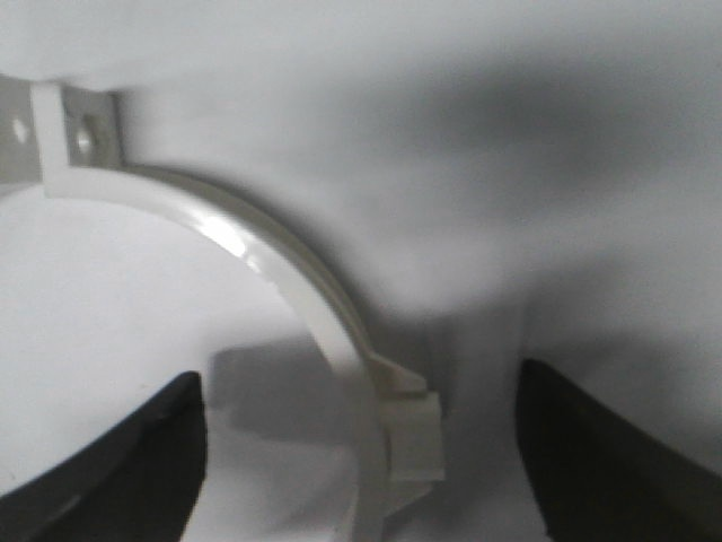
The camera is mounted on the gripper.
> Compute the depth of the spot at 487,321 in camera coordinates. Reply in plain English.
The distance between the camera and the spot at 487,321 comes out to 4.8 in.
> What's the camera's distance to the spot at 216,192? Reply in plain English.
From the viewpoint of this photo, the spot at 216,192 is 4.5 in away.
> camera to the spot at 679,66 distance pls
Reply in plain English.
The spot at 679,66 has a depth from the camera of 4.4 in.
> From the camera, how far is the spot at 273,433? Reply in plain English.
From the lens, the spot at 273,433 is about 5.1 in away.
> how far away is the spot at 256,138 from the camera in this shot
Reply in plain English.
The camera sees the spot at 256,138 at a depth of 4.7 in.
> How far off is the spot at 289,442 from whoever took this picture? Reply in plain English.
The distance between the lens and the spot at 289,442 is 5.1 in.
